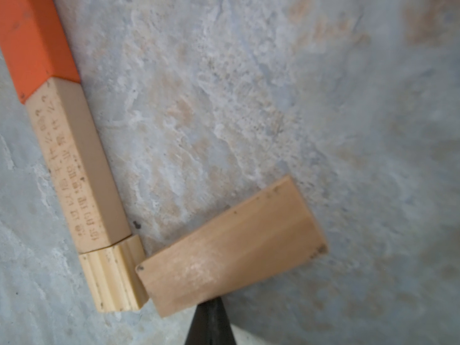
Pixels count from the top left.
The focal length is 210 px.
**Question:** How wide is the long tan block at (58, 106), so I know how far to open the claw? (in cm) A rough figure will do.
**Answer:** It's about 3 cm across.

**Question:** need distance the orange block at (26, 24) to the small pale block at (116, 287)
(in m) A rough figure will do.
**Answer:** approx 0.12 m

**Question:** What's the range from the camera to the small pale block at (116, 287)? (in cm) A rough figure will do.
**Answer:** That's 10 cm.

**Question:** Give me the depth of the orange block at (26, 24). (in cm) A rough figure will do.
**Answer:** I'd estimate 9 cm.

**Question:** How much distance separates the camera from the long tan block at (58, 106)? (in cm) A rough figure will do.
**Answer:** It's roughly 9 cm from the lens.

